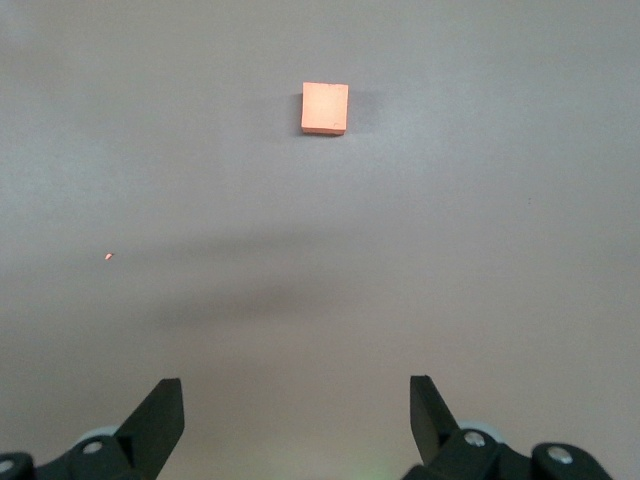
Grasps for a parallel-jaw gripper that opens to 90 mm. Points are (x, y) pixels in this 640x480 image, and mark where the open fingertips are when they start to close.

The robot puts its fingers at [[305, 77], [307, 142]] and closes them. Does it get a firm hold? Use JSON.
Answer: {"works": true}

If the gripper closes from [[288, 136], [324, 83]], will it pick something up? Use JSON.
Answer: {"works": false, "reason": "slips"}

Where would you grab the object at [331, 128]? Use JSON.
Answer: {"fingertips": [[296, 109], [353, 112]]}

